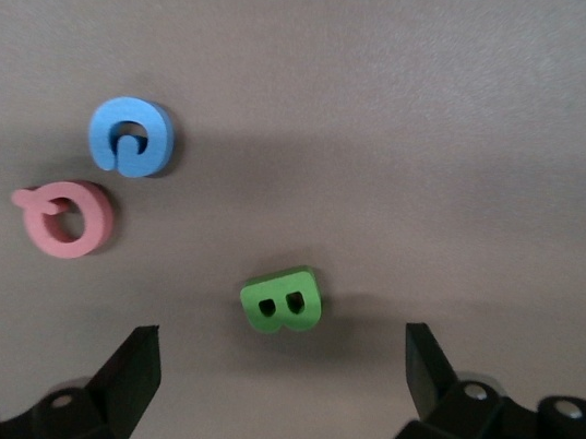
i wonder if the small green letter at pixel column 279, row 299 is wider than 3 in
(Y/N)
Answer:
N
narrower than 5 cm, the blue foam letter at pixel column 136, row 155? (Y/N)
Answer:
Y
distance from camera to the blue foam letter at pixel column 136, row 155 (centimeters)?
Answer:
16.3 cm
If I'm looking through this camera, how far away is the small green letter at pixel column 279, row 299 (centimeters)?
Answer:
17.1 cm
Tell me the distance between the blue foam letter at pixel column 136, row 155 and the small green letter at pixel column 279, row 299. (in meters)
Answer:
0.080 m
